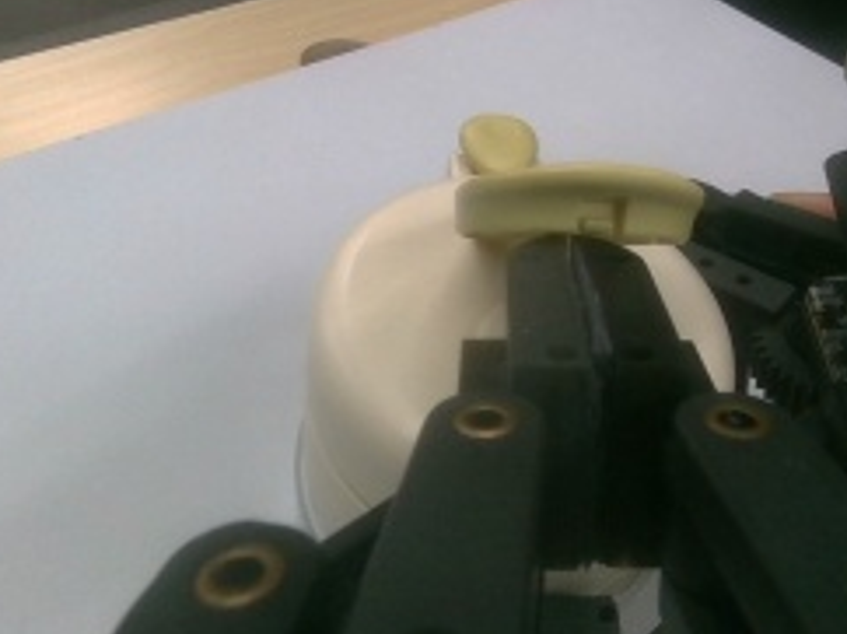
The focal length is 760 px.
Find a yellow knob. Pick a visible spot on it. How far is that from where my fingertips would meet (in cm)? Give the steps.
Where the fingertips would meet: at (558, 303), depth ≈ 11.4 cm
Yellow knob: at (498, 145), depth ≈ 17.3 cm
Ahead = object depth - fingertip depth = 17.3 - 11.4 = 5.9 cm
Right of the fingertips ≈ -0.8 cm
Down from the fingertips ≈ -3.2 cm
Total distance = √(ahead² + right² + down²) = √(5.9² + (-0.8)² + (-3.2)²) = 6.8 cm
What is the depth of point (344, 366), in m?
0.123
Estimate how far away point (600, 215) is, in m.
0.101
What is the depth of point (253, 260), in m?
0.285
